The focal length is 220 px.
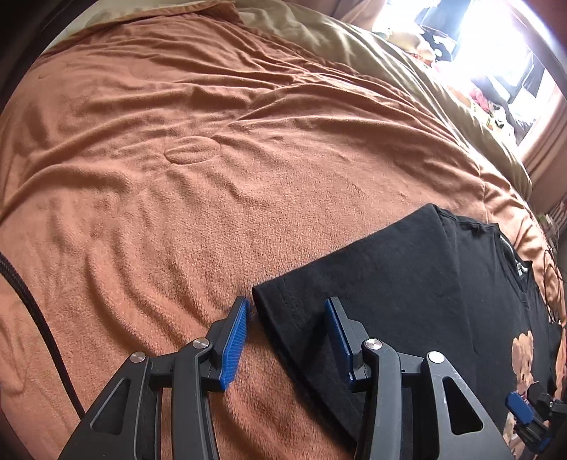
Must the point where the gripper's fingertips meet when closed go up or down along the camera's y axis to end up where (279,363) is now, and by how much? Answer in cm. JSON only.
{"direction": "down", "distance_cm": 2.6}

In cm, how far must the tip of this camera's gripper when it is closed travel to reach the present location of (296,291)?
1.5

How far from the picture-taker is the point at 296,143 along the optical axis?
207 millimetres

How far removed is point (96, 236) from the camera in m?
0.11

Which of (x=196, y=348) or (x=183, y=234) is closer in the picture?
(x=196, y=348)

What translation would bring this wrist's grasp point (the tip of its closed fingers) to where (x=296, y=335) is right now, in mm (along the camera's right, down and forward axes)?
(6, 12, -23)

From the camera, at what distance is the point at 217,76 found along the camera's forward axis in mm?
228

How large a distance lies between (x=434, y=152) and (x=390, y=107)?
0.10m

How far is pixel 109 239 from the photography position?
11.0 cm

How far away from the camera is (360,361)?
0.232ft

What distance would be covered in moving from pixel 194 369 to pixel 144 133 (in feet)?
0.72

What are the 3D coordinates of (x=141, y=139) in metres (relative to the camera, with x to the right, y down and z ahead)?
(-0.143, -0.106, 0.164)

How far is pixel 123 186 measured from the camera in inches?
5.16

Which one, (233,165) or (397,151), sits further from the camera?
(397,151)

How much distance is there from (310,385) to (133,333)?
96 millimetres

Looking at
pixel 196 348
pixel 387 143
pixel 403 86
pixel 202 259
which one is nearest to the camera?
pixel 196 348

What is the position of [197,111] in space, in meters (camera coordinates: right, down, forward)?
(-0.100, -0.153, 0.201)

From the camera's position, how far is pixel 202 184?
0.15 meters

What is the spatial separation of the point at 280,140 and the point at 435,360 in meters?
0.22

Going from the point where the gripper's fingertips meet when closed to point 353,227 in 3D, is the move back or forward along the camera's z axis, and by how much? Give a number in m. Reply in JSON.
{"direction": "forward", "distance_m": 0.035}

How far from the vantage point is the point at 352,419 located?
3.40 inches

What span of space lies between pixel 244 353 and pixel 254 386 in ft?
0.06

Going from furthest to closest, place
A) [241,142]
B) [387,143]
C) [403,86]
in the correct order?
[403,86], [387,143], [241,142]

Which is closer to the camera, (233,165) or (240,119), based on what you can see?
(233,165)

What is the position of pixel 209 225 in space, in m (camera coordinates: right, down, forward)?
(-0.049, -0.013, 0.135)

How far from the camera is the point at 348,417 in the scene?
0.09 m

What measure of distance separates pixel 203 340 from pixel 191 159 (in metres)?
0.15
